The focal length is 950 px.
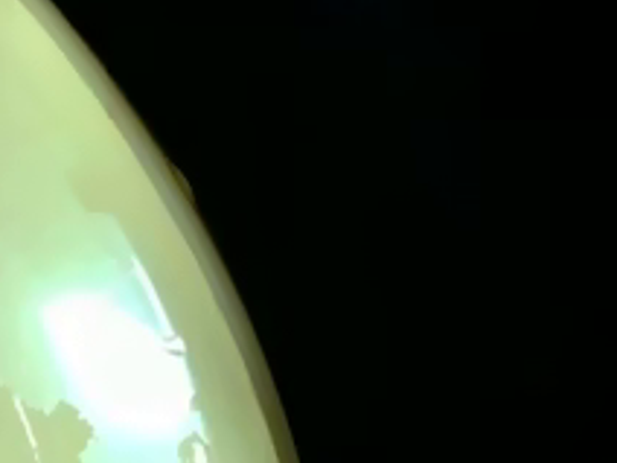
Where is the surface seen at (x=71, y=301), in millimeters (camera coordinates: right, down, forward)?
(-26, 8, 103)

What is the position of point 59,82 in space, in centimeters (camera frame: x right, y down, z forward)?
(-2.5, -1.5, 9.6)

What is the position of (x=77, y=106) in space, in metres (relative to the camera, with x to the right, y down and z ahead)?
(-0.024, -0.013, 0.096)

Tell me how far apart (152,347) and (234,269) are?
0.046 ft

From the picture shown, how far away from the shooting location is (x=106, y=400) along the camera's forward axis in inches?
4.14

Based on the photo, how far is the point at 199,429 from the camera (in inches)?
4.04

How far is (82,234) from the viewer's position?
0.10 m

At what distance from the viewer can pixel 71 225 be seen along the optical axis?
0.10 metres

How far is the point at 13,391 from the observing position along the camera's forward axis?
10.8 cm

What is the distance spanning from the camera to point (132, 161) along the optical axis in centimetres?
9.6

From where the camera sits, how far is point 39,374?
0.350ft

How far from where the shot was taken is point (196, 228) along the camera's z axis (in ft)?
0.32

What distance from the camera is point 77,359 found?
0.344 feet
